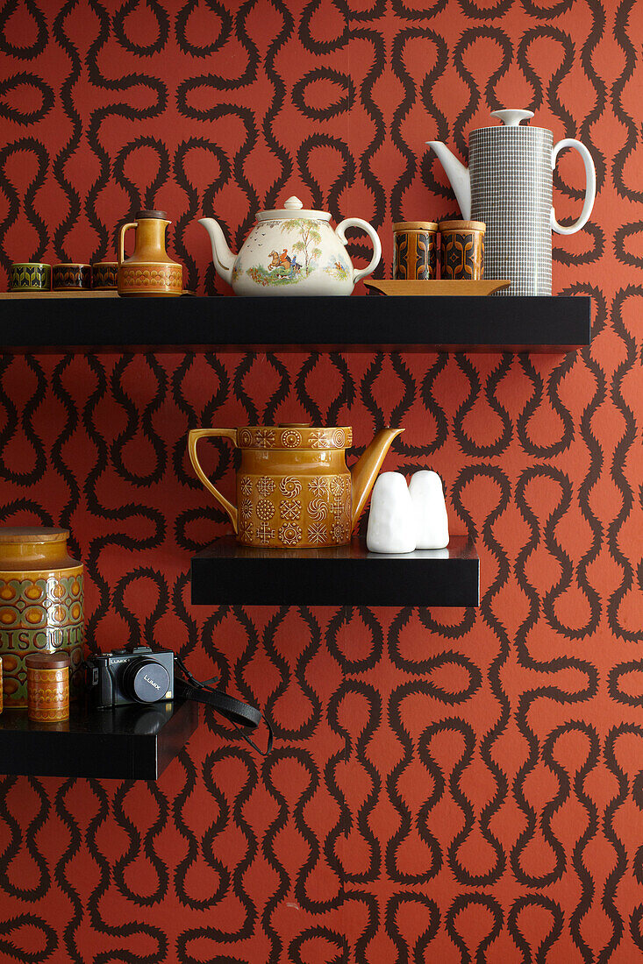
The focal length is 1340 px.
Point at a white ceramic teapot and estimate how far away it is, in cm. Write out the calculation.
Location: (291, 253)
Endpoints: (212, 256), (381, 253)
Apparent size = √((381 - 212)² + (256 - 253)²) = 169 px
True size ≈ 20.5 cm
Depth = focal length · true size / apparent size = 1340 · 20.5 / 169 = 162.5 cm
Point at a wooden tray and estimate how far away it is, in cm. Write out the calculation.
Location: (435, 288)
Endpoints: (364, 282), (507, 287)
Apparent size = √((507 - 364)² + (287 - 282)²) = 143 px
True size ≈ 17.3 cm
Depth = focal length · true size / apparent size = 1340 · 17.3 / 143 = 162.1 cm
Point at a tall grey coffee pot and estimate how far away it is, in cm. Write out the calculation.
Location: (514, 196)
Endpoints: (498, 112), (533, 293)
Apparent size = √((533 - 498)² + (293 - 112)²) = 184 px
True size ≈ 23.0 cm
Depth = focal length · true size / apparent size = 1340 · 23.0 / 184 = 167.5 cm
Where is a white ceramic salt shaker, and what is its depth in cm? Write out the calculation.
Location: (391, 516)
Endpoints: (390, 551), (391, 472)
Apparent size = √((391 - 390)² + (551 - 472)²) = 79 px
True size ≈ 9.8 cm
Depth = focal length · true size / apparent size = 1340 · 9.8 / 79 = 166.2 cm
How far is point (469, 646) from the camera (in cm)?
181.1
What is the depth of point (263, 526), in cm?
167.2
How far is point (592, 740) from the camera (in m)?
1.809
